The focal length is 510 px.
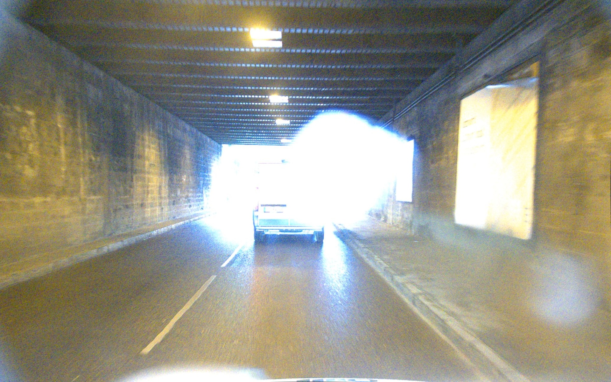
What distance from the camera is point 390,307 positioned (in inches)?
259

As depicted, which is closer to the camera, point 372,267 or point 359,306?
point 359,306

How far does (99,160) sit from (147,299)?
7299 mm

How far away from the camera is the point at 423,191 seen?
14.5m

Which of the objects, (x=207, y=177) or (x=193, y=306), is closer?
(x=193, y=306)

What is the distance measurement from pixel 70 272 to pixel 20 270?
0.85 m

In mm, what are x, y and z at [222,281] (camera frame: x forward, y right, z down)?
(8299, -1420, 1445)

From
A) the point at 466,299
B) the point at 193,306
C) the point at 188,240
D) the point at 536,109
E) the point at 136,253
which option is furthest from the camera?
the point at 188,240

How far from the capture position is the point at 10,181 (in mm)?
9114

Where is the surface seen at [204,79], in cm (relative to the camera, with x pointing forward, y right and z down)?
(1633, -336, -327)

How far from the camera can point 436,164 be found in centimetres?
1318

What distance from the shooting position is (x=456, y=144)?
1161cm

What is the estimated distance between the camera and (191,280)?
845 centimetres

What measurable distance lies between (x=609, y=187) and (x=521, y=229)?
221 centimetres

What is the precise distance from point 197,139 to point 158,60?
44.9ft

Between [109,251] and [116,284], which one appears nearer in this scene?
[116,284]

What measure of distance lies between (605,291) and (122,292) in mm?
6367

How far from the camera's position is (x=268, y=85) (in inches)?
643

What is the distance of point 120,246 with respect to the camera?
1275 centimetres

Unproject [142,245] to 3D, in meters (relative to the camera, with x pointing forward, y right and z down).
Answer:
(13.06, -4.26, 1.40)

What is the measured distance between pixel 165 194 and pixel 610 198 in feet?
54.6

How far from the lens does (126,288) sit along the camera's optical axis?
7794 millimetres

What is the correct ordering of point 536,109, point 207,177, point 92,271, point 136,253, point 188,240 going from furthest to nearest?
point 207,177
point 188,240
point 136,253
point 92,271
point 536,109
